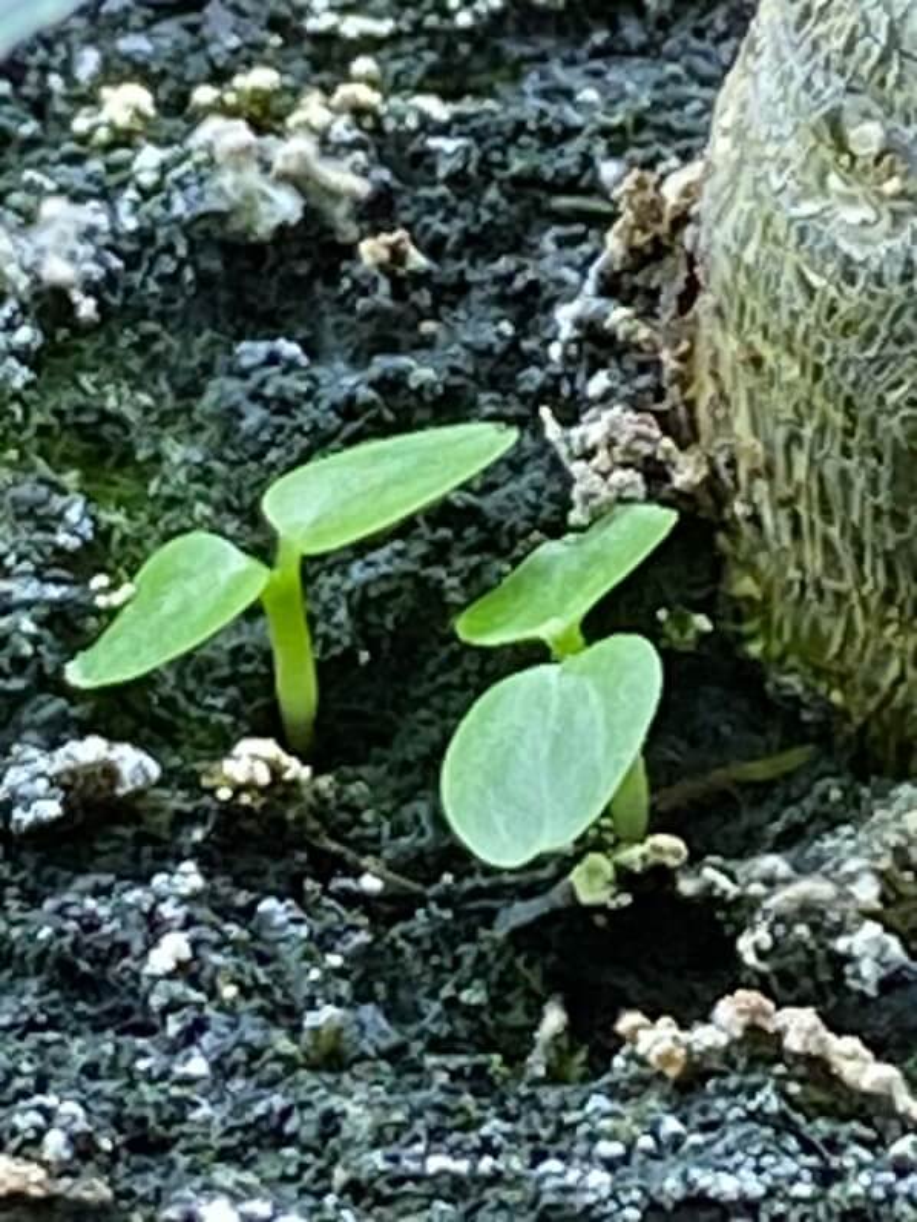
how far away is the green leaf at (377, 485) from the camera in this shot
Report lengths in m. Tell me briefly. Depth: 0.160 meters.
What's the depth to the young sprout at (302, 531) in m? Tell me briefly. Its depth is about 0.159 meters.
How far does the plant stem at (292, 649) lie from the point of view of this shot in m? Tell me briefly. 0.165 meters from the camera.
